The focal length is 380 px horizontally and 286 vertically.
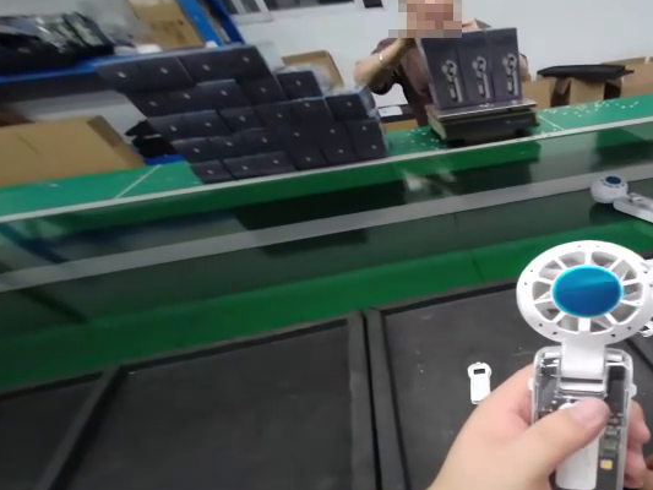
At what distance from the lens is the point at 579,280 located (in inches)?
5.13

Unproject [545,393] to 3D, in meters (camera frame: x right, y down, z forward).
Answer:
(0.088, 0.085, 0.141)

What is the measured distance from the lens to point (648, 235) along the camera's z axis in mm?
515

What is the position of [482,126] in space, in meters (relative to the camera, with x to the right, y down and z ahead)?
(0.398, -0.433, 1.071)

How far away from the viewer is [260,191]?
134.6cm

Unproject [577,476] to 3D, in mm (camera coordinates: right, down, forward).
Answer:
(99, 135, 123)

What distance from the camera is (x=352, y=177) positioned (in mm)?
1219

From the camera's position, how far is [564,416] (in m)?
0.12

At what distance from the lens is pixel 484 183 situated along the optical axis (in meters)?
1.25

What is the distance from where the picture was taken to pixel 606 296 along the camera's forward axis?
0.12m

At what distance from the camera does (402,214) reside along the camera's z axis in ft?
3.74

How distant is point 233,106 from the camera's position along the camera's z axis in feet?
3.87

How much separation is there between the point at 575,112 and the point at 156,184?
1249mm
